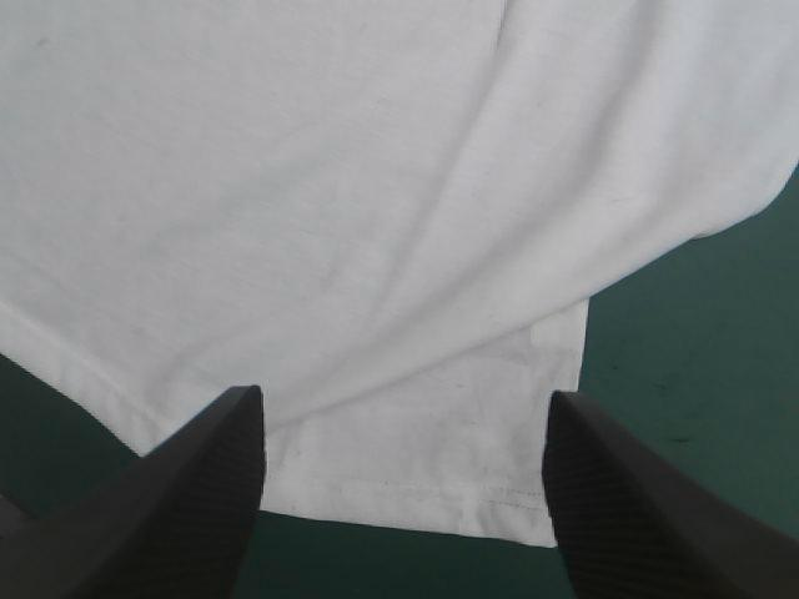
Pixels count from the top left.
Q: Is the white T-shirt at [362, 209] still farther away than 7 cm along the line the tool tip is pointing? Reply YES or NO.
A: YES
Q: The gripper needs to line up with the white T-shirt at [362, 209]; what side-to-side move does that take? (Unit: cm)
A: left by 1.7 cm
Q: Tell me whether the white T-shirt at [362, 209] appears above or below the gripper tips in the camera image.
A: above
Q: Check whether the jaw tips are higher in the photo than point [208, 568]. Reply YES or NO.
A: YES
